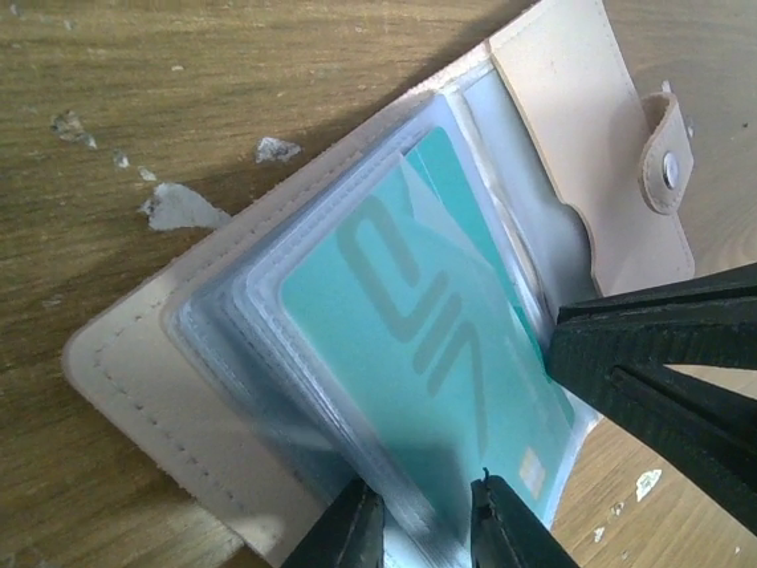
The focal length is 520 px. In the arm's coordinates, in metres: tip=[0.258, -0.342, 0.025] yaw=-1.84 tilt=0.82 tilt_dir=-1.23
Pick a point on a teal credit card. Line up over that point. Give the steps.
Teal credit card: at (405, 304)
Going straight down, the gripper lands at: (426, 510)
Error right in the picture ≈ -0.005 m
Error up in the picture ≈ 0.038 m
Picture right, in the arm's axes = (cos(yaw), sin(yaw)) = (cos(-1.84), sin(-1.84)) = (-0.266, -0.964)
Picture up, in the arm's axes = (-sin(yaw), cos(yaw)) = (0.964, -0.266)
Move = error right × picture right + error up × picture up = -0.005 × (-0.266, -0.964) + 0.038 × (0.964, -0.266) = (0.038, -0.005) m
Goal = tip + move = (0.258, -0.342) + (0.038, -0.005) = (0.296, -0.347) m
Length of the move = √(0.038² + (-0.005)²) = 0.038 m
Lined up before the move (within 0.02 m)? 0.038 ≥ 0.02, so no
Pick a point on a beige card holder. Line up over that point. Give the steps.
Beige card holder: at (617, 158)
Going straight down, the gripper lands at: (426, 510)
Error right in the picture ≈ 0.075 m
Error up in the picture ≈ 0.080 m
Picture right, in the arm's axes = (cos(yaw), sin(yaw)) = (cos(-1.84), sin(-1.84)) = (-0.266, -0.964)
Picture up, in the arm's axes = (-sin(yaw), cos(yaw)) = (0.964, -0.266)
Move = error right × picture right + error up × picture up = 0.075 × (-0.266, -0.964) + 0.080 × (0.964, -0.266) = (0.057, -0.094) m
Goal = tip + move = (0.258, -0.342) + (0.057, -0.094) = (0.315, -0.436) m
Length of the move = √(0.057² + (-0.094)²) = 0.110 m
Lined up before the move (within 0.02 m)? 0.110 ≥ 0.02, so no
